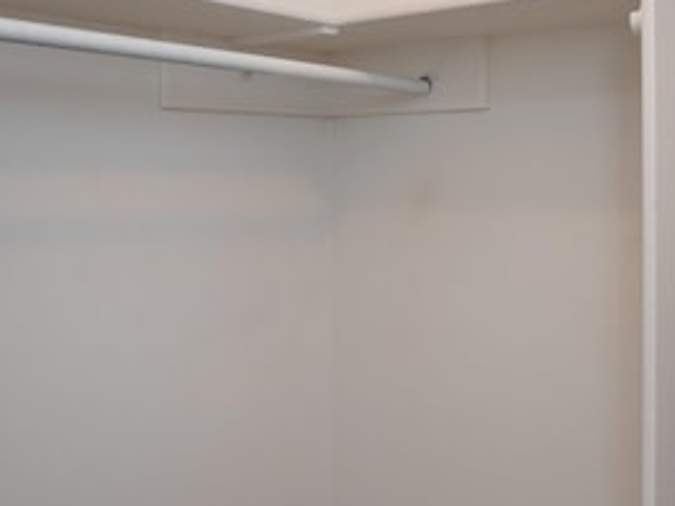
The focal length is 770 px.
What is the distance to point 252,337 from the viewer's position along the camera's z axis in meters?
1.74

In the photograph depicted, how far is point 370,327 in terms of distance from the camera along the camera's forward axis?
5.96 feet

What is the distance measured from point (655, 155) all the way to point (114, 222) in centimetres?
98

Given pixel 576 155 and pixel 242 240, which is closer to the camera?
pixel 576 155

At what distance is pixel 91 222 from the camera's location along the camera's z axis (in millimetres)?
1500

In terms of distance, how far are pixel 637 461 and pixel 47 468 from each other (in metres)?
1.04

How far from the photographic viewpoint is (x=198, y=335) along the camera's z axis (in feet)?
5.42

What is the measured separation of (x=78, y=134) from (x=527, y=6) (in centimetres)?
81

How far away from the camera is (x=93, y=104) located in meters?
1.49

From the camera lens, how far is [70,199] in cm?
147

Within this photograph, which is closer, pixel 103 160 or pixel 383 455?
pixel 103 160

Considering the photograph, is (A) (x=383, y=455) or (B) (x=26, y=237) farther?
(A) (x=383, y=455)

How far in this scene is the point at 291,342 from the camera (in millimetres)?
1814

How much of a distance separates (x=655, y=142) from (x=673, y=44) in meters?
0.17

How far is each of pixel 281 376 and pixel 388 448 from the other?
0.96ft

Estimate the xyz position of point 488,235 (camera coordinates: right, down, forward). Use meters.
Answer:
(0.32, -0.04, 1.58)

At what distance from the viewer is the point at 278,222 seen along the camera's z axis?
5.79ft

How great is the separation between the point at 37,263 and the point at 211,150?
386 mm

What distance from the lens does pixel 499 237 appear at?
1568mm

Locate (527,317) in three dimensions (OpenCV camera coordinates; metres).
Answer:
(0.39, 0.13, 1.53)

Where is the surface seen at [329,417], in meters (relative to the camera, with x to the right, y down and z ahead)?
(0.00, 0.39, 1.90)
